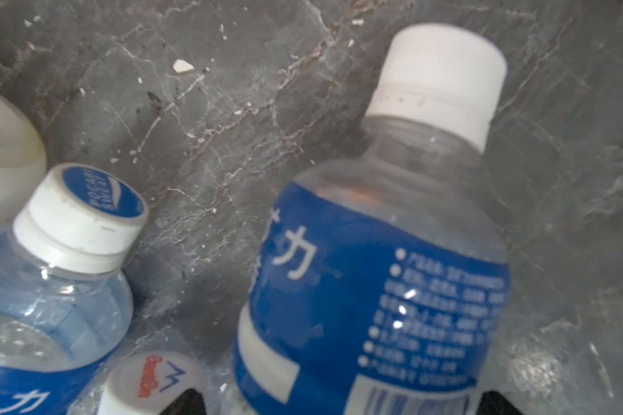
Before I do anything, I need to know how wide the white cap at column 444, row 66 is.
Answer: 2.8cm
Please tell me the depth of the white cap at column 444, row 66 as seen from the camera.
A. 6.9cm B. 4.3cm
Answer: A
